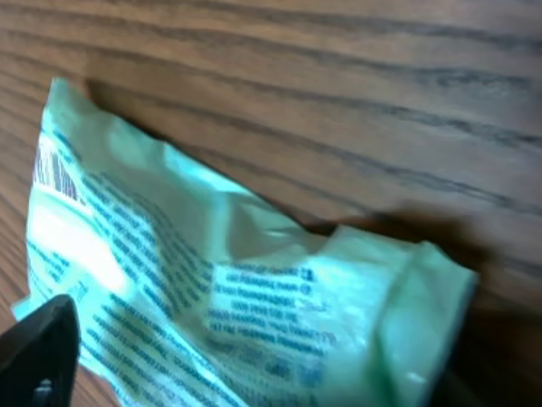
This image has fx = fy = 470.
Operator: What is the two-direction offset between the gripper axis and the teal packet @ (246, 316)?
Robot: Move the gripper 0.5 cm to the right and 0.7 cm up.
